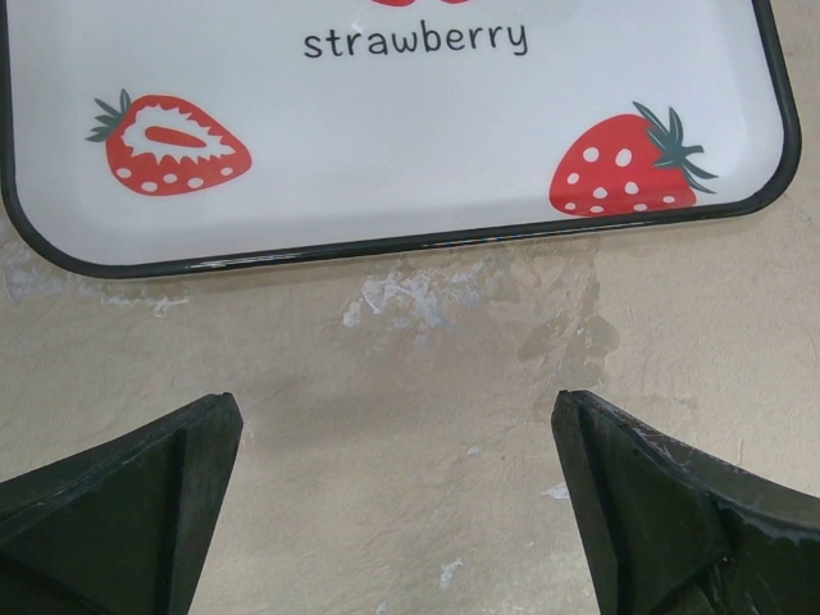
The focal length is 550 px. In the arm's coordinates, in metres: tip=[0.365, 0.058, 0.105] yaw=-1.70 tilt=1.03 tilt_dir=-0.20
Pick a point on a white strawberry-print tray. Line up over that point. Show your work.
White strawberry-print tray: pixel (236, 133)
Where the gripper would land: (385, 411)
Gap right in the picture ~ -0.068 m
Gap up in the picture ~ 0.120 m
Picture right, in the arm's axes = (cos(yaw), sin(yaw)) = (cos(-1.70), sin(-1.70)) = (-0.129, -0.992)
Picture up, in the arm's axes = (-sin(yaw), cos(yaw)) = (0.992, -0.129)
Move = gap right * picture right + gap up * picture up = -0.068 * (-0.129, -0.992) + 0.120 * (0.992, -0.129) = (0.128, 0.052) m
Target = tip + move = (0.365, 0.058) + (0.128, 0.052) = (0.493, 0.110) m
Length of the move = sqrt(0.128**2 + 0.052**2) = 0.138 m
Lined up already (within 0.02 m)? 0.138 >= 0.02, so no
